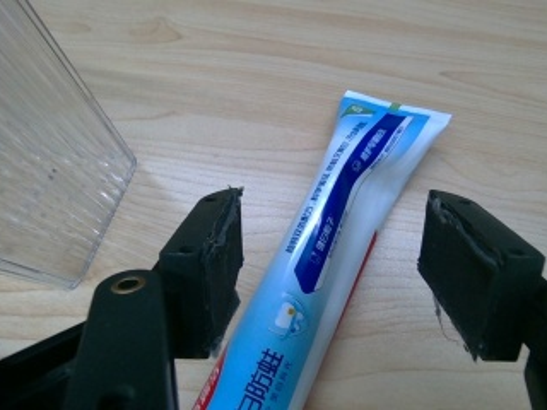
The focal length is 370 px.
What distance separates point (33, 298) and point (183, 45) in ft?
0.573

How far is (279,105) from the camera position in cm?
22.3

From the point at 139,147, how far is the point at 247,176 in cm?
6.7

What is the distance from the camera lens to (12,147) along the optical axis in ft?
0.444

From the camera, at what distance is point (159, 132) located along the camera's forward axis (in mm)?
224

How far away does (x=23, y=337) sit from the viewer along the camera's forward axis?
18.3cm

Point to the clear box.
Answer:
(17, 146)

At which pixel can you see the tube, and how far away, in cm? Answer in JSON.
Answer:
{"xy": [342, 212], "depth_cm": 15.6}

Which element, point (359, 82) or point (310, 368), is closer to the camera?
point (310, 368)

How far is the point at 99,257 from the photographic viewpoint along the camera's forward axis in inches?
7.69

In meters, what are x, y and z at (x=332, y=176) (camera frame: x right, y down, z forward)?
(0.025, -0.012, 0.158)

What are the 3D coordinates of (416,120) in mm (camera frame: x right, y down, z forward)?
(70, -42, 177)

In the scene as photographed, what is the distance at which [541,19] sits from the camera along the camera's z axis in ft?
0.756

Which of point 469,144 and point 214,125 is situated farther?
point 214,125

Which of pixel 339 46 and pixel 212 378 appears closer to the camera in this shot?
pixel 212 378

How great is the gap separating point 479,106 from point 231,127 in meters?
0.145

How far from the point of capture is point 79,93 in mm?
159

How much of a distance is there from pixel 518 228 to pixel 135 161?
20.6cm

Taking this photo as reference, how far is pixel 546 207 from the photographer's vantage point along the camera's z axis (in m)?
0.178
